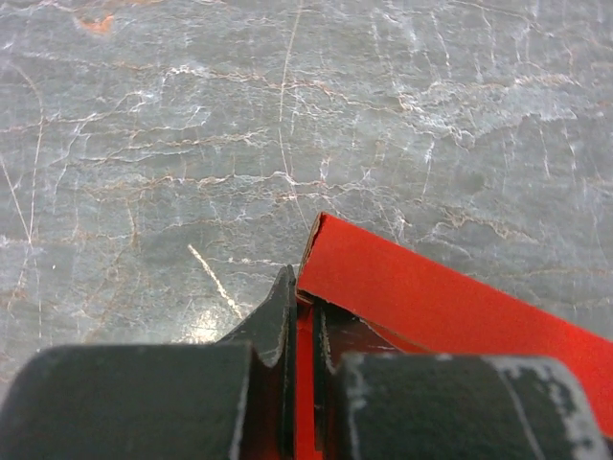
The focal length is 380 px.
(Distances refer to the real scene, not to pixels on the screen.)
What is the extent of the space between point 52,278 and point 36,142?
0.229ft

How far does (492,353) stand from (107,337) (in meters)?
0.156

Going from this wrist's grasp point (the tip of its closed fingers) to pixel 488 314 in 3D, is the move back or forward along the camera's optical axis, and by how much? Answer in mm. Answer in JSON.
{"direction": "back", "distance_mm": 52}

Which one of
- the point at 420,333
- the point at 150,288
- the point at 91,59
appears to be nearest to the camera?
the point at 420,333

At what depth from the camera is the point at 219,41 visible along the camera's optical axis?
20.2 centimetres

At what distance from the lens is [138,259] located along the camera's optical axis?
0.175m

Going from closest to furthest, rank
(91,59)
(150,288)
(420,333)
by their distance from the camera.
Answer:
(420,333) → (150,288) → (91,59)

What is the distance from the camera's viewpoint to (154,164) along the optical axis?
0.185 meters

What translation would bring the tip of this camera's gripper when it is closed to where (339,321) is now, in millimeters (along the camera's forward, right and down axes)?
(-55, 9, 3)

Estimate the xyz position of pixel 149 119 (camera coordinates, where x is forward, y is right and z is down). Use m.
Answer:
(0.191, -0.083, -0.057)

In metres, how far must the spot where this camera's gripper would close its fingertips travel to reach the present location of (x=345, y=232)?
0.053

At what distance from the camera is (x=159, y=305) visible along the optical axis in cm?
17.1

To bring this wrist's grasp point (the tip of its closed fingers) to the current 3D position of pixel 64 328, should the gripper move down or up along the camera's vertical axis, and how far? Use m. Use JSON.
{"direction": "down", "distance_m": 0.024}

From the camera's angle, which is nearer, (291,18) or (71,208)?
(71,208)

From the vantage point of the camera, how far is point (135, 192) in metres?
0.182

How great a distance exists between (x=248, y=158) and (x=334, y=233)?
10.2 centimetres

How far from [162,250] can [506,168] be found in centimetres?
17.7

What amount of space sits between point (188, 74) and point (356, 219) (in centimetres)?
11.7

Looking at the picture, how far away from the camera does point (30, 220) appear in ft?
0.580

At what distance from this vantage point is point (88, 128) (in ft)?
0.617

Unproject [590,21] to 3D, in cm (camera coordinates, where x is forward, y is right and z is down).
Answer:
(21.6, 16.1, -12.1)

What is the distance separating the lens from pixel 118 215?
7.05 inches

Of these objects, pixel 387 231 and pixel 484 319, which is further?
pixel 387 231

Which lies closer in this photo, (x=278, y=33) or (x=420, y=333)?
(x=420, y=333)

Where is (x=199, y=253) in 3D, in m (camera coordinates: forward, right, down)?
(0.177, -0.053, 0.011)

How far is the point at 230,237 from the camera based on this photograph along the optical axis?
17.9 cm

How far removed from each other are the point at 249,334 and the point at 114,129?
0.154m
